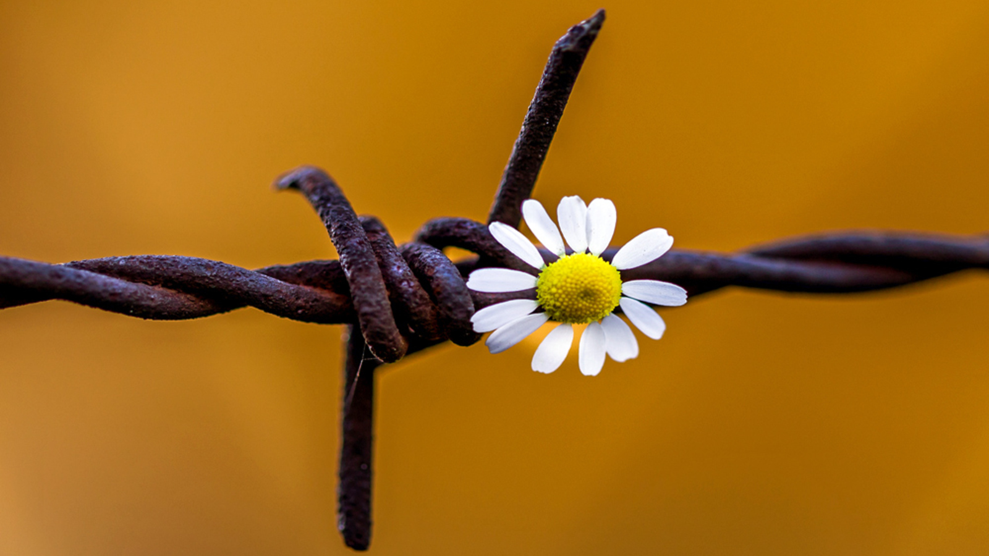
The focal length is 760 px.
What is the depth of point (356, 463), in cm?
7.6
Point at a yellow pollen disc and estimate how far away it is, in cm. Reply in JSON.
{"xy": [578, 289], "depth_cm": 6.8}
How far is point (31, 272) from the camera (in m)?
0.057
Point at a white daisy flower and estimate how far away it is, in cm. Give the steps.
Pixel: (573, 287)
Opposite edges: (469, 287), (680, 287)
Span in pixels = 680 - 469 = 211 px
Physical span ≈ 1.9 cm
Depth = focal length · physical span / span in pixels = 760 · 1.9 / 211 = 6.8 cm
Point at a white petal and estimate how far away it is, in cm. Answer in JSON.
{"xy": [499, 280], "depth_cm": 6.8}
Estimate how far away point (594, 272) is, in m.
0.069
